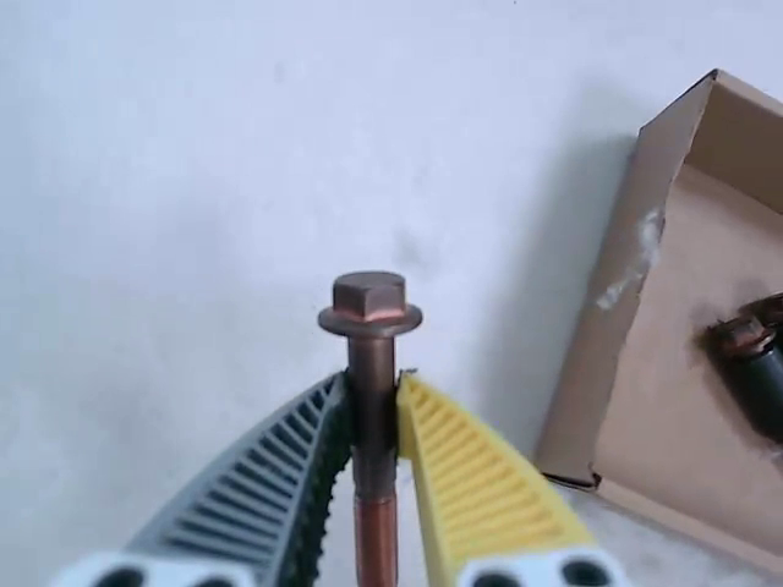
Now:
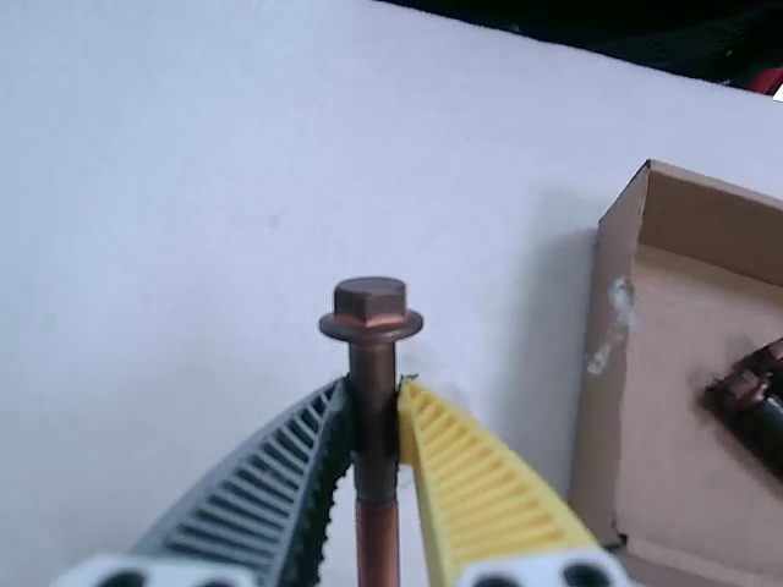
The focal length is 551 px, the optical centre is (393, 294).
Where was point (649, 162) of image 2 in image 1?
[715, 72]
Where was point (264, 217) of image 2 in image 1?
[267, 71]
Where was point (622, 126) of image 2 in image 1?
[690, 15]
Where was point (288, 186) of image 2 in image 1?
[297, 36]
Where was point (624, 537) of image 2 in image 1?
[598, 478]
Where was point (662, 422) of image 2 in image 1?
[655, 357]
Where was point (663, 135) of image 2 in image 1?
[733, 33]
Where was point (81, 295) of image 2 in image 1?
[55, 139]
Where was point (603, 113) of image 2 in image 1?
out of view
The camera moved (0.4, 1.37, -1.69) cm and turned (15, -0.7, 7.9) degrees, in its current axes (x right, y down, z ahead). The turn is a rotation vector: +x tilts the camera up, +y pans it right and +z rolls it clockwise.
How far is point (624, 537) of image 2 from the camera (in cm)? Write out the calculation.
In image 1: (598, 478)
Lens distortion: small
With the camera's turn undone = (598, 478) rotated by (-15, 0.7, -7.9) degrees = (670, 622)
Shift in y = 622 − 537 = 85 px
Pixels from centre = 622 − 294 = 328 px
Depth = (focal length × move down − pixels from centre × move ahead) / shift = (551 × 1.37 − 328 × (-1.69)) / 85 = (754.87 − (-554.32)) / 85 = 1309.19 / 85 = 15.4 cm
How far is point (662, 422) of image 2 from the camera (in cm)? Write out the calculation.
In image 1: (655, 357)
Lens distortion: small
With the camera's turn undone = (655, 357) rotated by (-15, 0.7, -7.9) degrees = (696, 471)
Shift in y = 471 − 422 = 49 px
Pixels from centre = 471 − 294 = 177 px
Depth = (focal length × move down − pixels from centre × move ahead) / shift = (551 × 1.37 − 177 × (-1.69)) / 49 = (754.87 − (-299.13)) / 49 = 1054 / 49 = 21.5 cm
